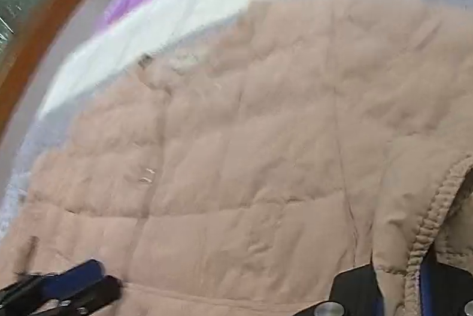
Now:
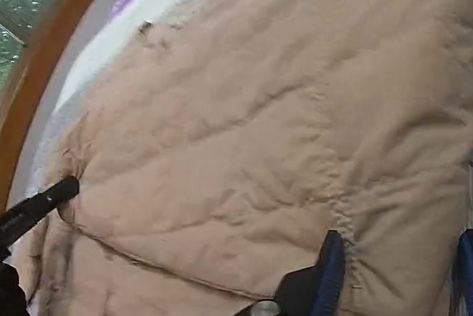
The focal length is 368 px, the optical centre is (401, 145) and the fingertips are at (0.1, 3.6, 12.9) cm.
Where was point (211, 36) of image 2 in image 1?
[216, 98]
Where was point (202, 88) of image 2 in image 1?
[211, 158]
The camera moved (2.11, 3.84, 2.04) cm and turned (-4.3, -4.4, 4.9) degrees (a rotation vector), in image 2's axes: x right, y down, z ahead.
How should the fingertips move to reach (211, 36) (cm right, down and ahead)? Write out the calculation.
In image 1: (216, 98)
Lens distortion: too large to triangulate
Estimated depth ≈ 23.4 cm
Right of the camera ≈ -13.9 cm
Down from the camera ≈ -7.9 cm
Offset = (right, down, depth) - fingertips = (-13.9, -7.9, 23.4) - (0.1, 3.6, 12.9) = (-14.0, -11.5, 10.5) cm
Would the fingertips close on that exact spot? no
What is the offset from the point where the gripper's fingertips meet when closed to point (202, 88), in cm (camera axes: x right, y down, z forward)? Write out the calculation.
In image 1: (211, 158)
Lens distortion: too large to triangulate
Estimated depth ≈ 20.2 cm
Right of the camera ≈ -12.3 cm
Down from the camera ≈ -3.5 cm
Offset = (right, down, depth) - fingertips = (-12.3, -3.5, 20.2) - (0.1, 3.6, 12.9) = (-12.4, -7.1, 7.3) cm
Would the fingertips close on that exact spot? no
